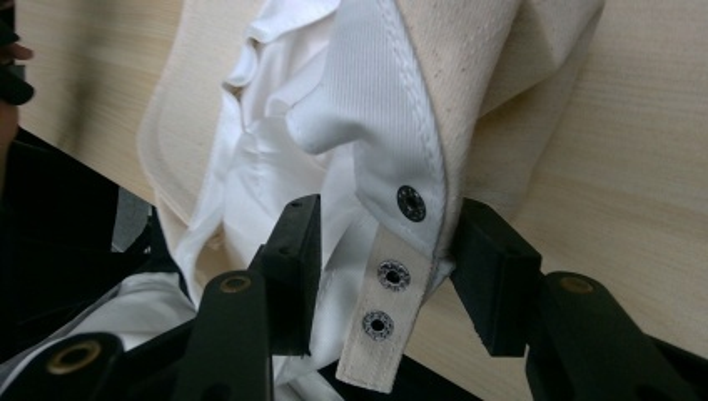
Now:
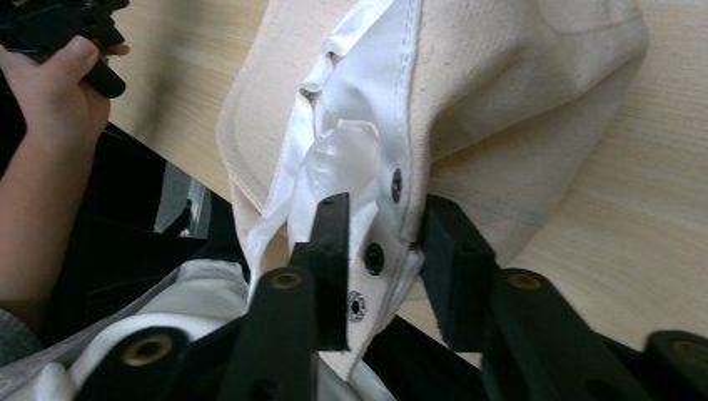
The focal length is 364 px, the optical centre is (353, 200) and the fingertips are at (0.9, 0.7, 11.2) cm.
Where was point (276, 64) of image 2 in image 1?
[200, 62]
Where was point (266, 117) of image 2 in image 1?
[193, 121]
